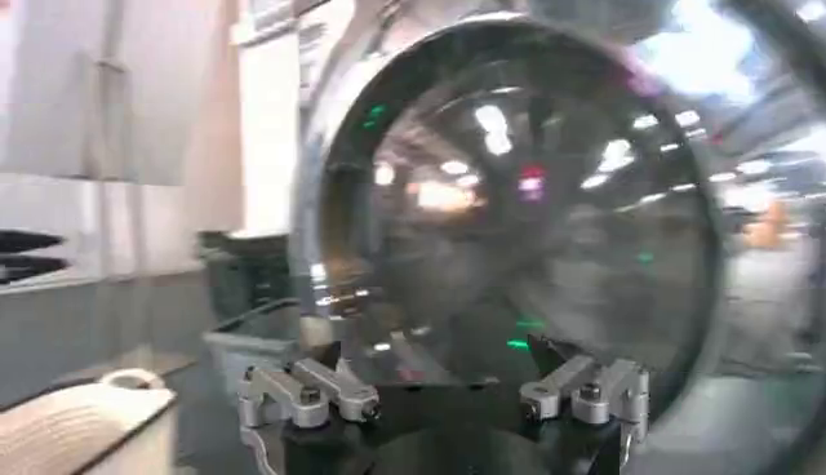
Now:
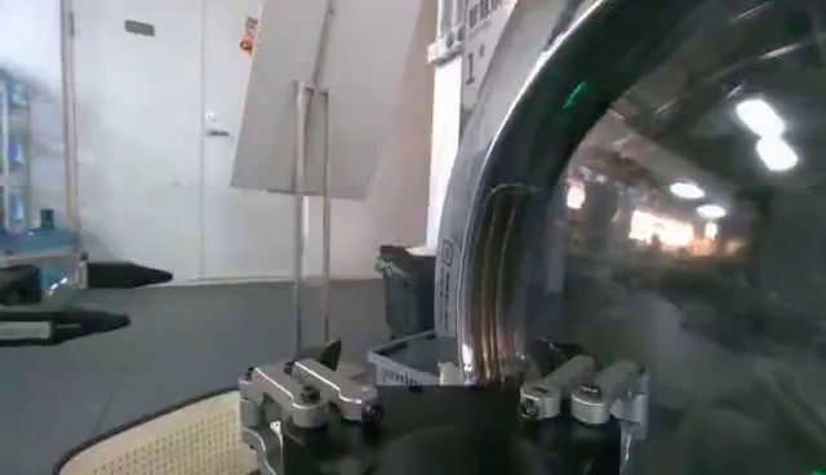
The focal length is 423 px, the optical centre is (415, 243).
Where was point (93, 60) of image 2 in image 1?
out of view
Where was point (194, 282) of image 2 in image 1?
out of view
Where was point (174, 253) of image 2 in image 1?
out of view
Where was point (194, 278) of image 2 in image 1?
out of view
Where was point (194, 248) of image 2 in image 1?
out of view
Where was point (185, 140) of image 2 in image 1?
out of view
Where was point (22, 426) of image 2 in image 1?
out of view
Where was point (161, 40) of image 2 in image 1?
out of view
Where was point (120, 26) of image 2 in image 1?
out of view
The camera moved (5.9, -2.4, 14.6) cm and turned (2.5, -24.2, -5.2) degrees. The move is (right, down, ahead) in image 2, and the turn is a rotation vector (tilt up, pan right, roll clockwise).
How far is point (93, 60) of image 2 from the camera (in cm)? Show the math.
Match in image 1: out of view, so can't triangulate
Estimated depth ≈ 267.1 cm
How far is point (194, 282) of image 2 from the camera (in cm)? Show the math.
Match in image 1: out of view, so can't triangulate
Estimated depth ≈ 305.0 cm
